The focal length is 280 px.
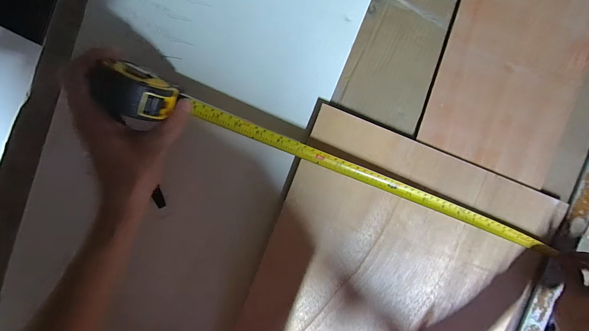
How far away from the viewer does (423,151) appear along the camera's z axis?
36.7 cm

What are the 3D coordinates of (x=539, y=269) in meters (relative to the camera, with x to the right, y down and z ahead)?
(0.356, 0.152, 0.414)

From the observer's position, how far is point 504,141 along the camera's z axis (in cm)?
38.7

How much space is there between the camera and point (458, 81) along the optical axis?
359 millimetres

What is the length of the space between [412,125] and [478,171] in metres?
0.111

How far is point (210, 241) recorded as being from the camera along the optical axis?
374 mm

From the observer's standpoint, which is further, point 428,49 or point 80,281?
point 428,49

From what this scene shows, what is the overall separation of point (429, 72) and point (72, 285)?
1.434 feet

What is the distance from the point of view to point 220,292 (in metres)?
0.379

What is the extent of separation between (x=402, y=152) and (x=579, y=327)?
294 millimetres

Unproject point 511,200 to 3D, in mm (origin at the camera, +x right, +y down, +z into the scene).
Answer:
(295, 47, 386)

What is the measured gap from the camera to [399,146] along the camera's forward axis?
1.177 feet

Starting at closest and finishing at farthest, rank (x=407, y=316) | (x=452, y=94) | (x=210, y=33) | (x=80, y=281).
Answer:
(x=80, y=281), (x=210, y=33), (x=452, y=94), (x=407, y=316)

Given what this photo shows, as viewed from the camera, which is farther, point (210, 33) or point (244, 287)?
point (244, 287)

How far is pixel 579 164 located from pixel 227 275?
518mm

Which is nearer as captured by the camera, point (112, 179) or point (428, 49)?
point (112, 179)

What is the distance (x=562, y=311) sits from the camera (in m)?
0.363

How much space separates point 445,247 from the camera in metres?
0.392

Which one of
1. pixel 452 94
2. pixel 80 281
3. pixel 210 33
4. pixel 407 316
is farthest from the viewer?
pixel 407 316

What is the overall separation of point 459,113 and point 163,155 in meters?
0.357

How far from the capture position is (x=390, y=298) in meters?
0.397

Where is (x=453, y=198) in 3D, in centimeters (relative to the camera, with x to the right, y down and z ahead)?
(21.5, 4.5, 38.6)

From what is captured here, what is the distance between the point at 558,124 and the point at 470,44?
0.576ft
